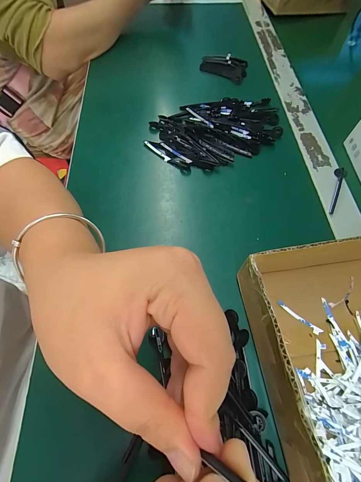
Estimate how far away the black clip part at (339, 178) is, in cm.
28.9
